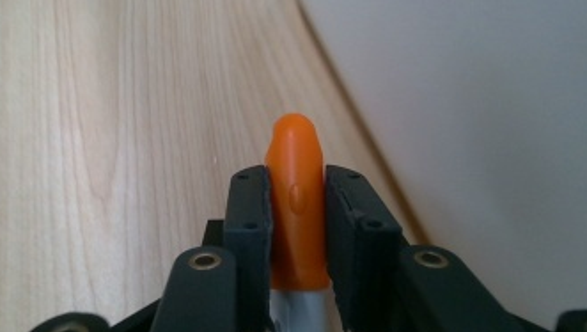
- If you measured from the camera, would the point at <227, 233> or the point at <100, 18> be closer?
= point at <227, 233>
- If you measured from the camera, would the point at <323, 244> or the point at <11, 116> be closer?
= point at <323, 244>
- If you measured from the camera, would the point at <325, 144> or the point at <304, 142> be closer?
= point at <304, 142>
